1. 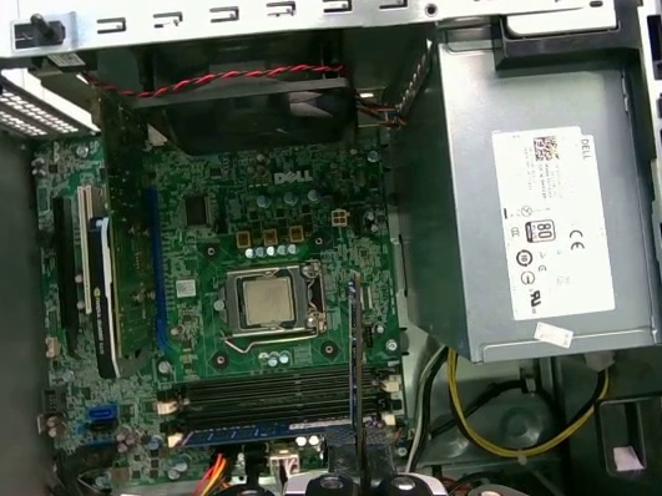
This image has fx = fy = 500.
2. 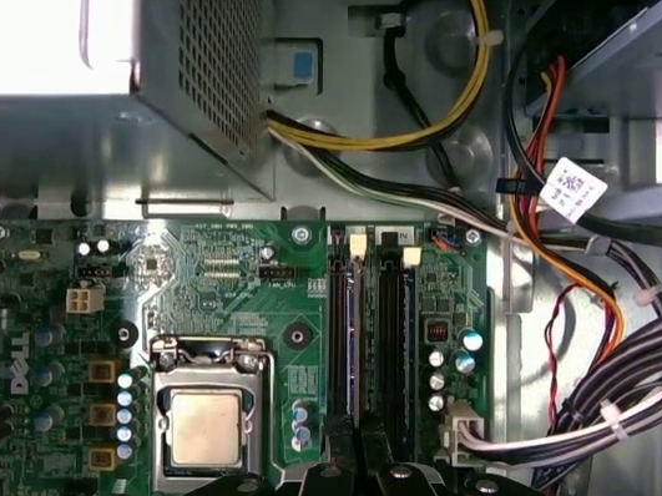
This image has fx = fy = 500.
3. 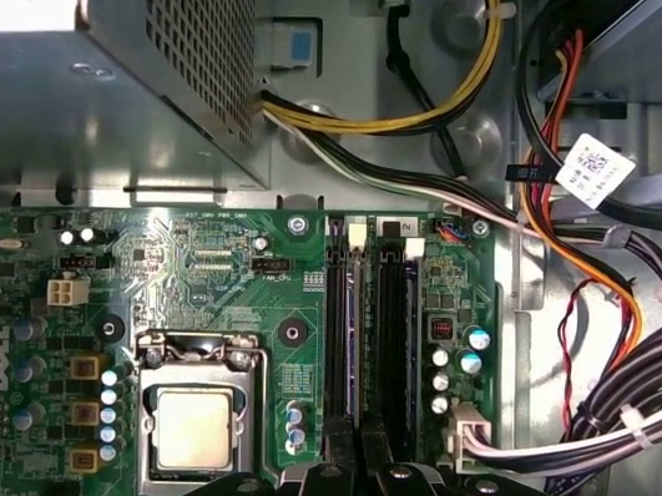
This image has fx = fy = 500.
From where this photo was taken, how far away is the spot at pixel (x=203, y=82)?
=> 0.111 meters
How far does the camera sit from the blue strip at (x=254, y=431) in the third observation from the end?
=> 0.317 meters
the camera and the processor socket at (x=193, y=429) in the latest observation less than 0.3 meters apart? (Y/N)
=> Y
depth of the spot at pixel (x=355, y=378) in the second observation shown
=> 0.199 meters
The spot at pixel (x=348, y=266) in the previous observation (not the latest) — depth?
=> 0.202 meters
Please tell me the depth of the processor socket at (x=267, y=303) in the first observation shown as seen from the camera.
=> 0.336 meters
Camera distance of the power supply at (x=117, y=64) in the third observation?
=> 0.069 meters
